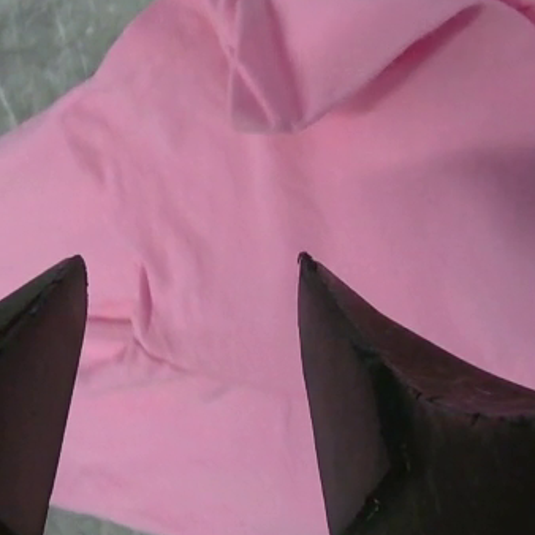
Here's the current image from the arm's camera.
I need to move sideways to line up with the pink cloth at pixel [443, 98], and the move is 0.069 m right.
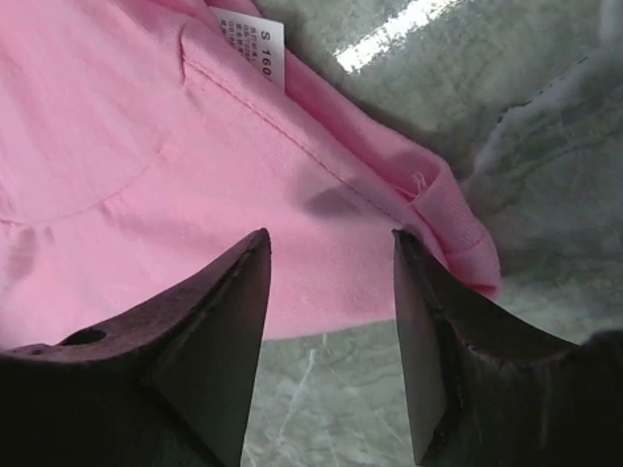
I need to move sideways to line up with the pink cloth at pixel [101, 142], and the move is 0.094 m left.
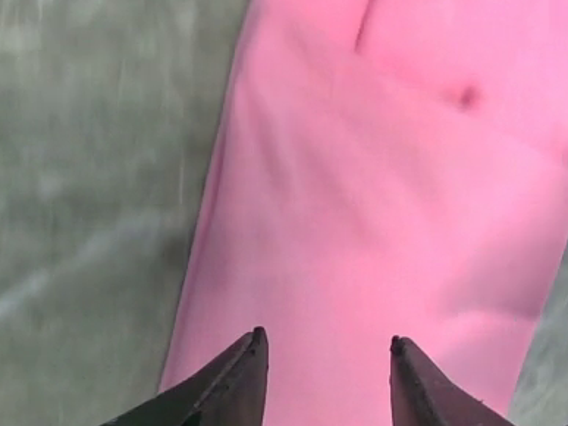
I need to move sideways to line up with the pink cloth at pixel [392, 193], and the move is 0.024 m right.
